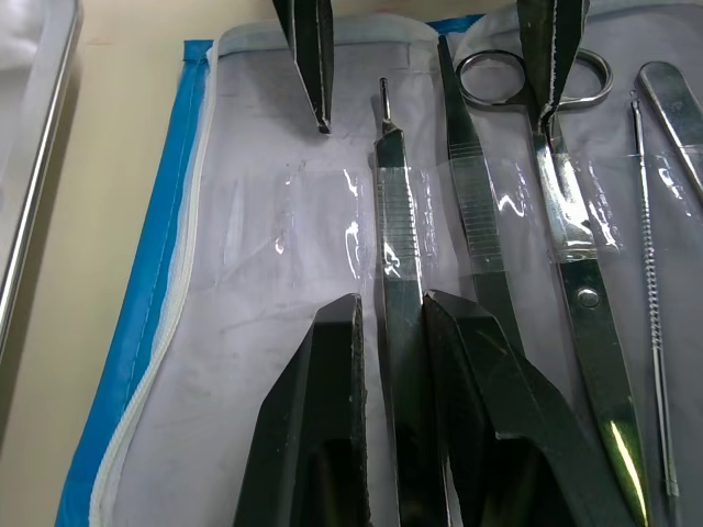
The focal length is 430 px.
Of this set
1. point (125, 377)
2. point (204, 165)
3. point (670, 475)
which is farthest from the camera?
point (204, 165)

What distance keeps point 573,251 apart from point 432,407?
5.2 cm

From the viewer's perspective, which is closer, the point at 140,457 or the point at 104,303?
the point at 140,457

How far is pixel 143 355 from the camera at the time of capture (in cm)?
10.6

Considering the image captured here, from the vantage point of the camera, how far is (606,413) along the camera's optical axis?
87 mm

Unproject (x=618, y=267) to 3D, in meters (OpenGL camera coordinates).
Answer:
(0.063, -0.001, -0.101)

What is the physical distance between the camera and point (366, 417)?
9.3 centimetres

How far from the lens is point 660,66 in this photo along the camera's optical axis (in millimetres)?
123

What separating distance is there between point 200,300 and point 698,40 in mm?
162

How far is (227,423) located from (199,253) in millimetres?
46

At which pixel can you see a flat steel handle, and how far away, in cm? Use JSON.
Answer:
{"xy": [398, 243], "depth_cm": 10.9}

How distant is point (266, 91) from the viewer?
14.0 centimetres

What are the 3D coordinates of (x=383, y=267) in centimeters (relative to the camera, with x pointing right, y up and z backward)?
(0.8, -0.1, -10.7)

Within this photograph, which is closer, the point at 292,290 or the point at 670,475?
the point at 670,475

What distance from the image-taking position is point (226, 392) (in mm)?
100

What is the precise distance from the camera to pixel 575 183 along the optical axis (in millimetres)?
112

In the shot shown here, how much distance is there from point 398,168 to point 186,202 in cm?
6.2

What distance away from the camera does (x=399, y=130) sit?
125 mm
